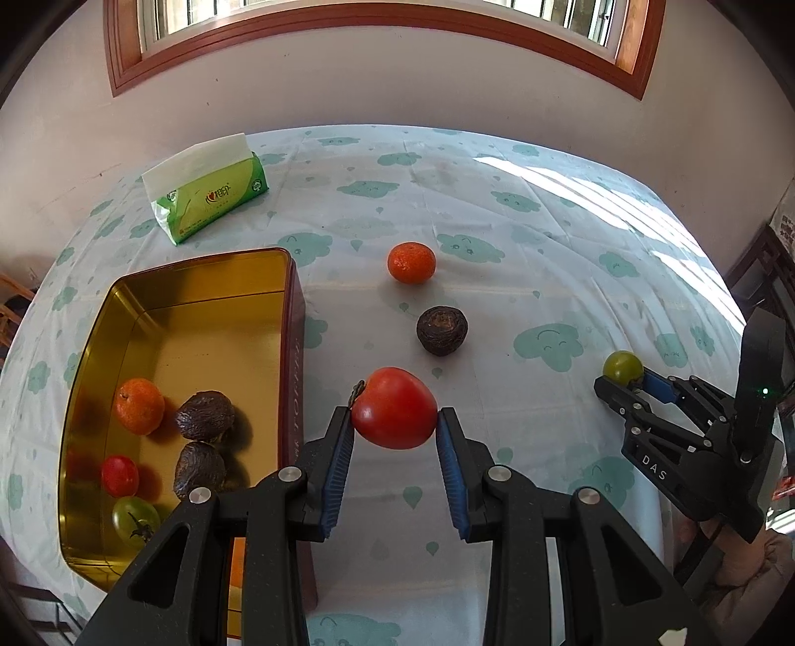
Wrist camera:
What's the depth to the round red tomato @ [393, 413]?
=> Approximately 111 mm.
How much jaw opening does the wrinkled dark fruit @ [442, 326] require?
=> roughly 35 mm
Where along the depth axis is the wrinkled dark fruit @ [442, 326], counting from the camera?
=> Roughly 204 mm.
